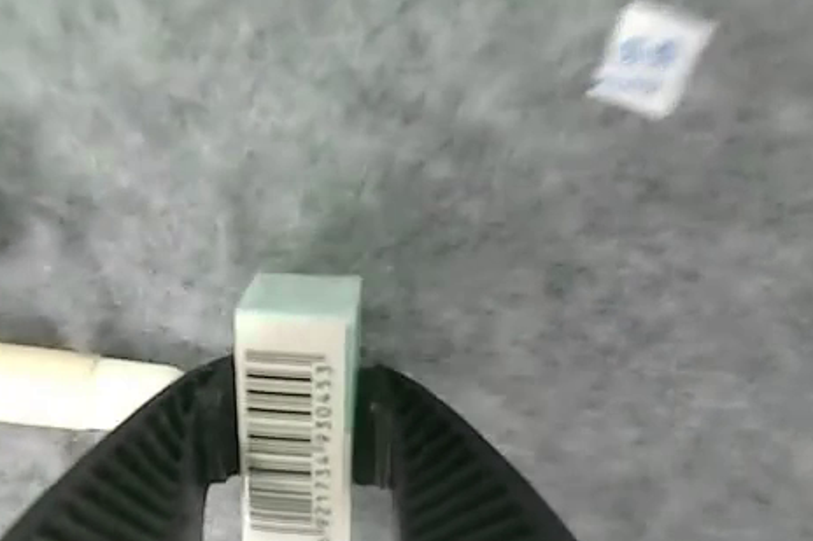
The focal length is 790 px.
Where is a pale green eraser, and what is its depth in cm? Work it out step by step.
Position in the image: (296, 347)
Edge pixels: (241, 473), (351, 476)
Size in pixels = sqrt((351 - 241)^2 + (476 - 473)^2) = 110 px
Real size: about 1.7 cm
Distance = focal length * real size / size in pixels = 790 * 1.7 / 110 = 12.2 cm
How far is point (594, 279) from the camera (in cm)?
13.8
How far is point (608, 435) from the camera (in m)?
0.149
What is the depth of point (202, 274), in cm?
13.8
